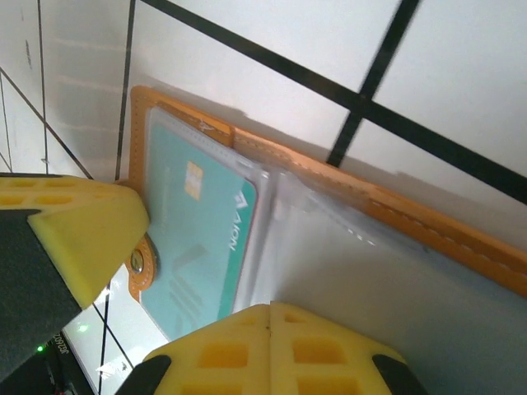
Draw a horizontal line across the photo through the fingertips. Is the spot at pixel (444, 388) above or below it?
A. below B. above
A

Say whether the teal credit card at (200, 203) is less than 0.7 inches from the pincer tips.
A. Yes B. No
B

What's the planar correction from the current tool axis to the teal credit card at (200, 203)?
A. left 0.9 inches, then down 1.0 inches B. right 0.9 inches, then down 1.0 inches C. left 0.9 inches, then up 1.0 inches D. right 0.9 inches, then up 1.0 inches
C

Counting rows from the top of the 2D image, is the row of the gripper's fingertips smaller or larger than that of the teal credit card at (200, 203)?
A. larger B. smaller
A

